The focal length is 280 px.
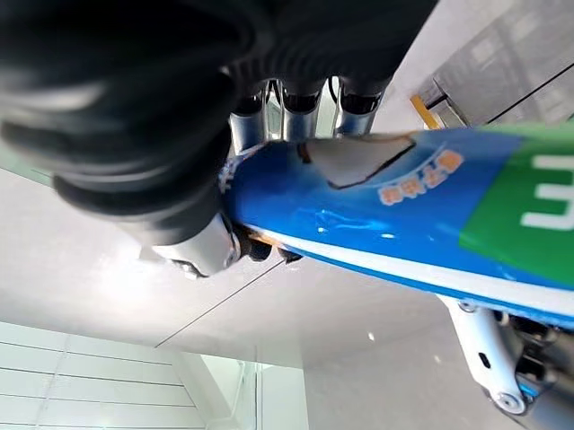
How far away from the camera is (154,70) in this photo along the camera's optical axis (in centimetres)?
5.3

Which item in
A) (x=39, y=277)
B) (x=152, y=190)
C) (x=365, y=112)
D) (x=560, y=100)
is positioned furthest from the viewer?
(x=39, y=277)

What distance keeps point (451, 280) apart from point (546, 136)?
0.049 meters

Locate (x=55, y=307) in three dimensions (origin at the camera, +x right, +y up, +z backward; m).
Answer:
(-0.834, -0.333, -0.973)

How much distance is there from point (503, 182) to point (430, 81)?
0.579m

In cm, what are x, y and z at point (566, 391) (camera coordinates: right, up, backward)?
(26.4, -16.8, -26.8)

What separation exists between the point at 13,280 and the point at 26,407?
3.025 feet

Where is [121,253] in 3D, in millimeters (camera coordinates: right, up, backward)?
(-469, -110, -784)

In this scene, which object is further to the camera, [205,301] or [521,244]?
[205,301]

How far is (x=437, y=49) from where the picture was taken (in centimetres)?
52.4

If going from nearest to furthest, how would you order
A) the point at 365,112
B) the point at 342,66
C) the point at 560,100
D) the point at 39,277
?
the point at 342,66
the point at 365,112
the point at 560,100
the point at 39,277

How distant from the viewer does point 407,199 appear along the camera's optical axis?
0.286 feet

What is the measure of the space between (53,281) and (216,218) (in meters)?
1.057

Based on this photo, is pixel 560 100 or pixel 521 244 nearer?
pixel 521 244

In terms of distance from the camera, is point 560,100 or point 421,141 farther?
point 560,100

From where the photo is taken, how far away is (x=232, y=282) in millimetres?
956

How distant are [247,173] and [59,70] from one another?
75 millimetres

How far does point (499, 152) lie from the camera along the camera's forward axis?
3.41 inches

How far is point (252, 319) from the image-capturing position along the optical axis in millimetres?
1218

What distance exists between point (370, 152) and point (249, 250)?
0.065 meters

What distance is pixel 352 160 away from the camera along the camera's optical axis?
0.104 meters

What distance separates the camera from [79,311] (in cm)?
102.0

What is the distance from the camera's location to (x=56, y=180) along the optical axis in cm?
6.7
